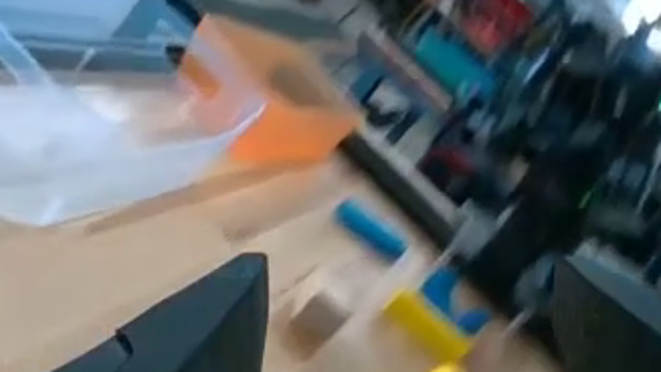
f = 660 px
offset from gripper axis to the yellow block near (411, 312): right by 0.027 m and down by 0.237 m
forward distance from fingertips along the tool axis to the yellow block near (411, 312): 0.373 m
